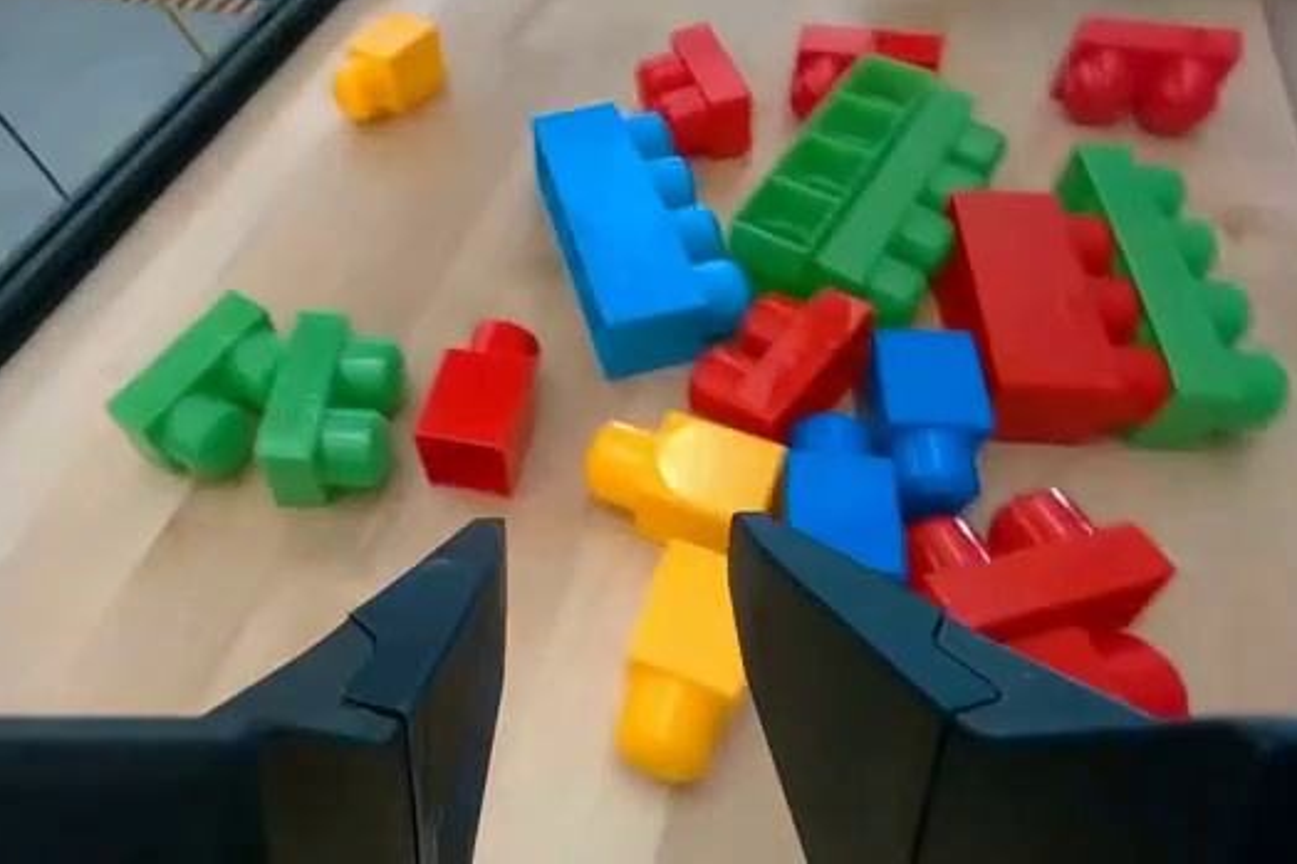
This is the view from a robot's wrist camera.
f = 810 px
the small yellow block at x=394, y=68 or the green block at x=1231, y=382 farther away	the small yellow block
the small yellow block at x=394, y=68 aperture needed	6.0 centimeters
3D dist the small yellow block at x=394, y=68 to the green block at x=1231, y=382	36.4 centimeters
